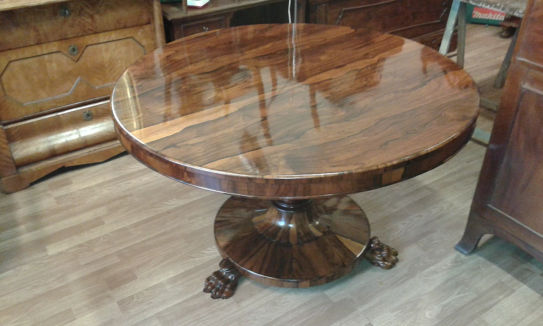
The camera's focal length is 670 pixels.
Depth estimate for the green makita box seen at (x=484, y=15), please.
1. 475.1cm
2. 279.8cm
1. 475.1cm
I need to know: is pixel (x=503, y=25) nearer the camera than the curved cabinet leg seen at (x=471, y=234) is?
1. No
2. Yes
1. No
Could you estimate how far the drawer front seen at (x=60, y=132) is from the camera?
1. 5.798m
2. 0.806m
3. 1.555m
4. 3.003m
4. 3.003m
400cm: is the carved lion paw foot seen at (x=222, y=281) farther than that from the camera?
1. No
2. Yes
1. No
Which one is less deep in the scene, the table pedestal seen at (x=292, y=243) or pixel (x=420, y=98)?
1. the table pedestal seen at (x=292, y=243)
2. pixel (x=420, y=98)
2. pixel (x=420, y=98)
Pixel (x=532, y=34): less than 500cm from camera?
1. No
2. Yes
2. Yes
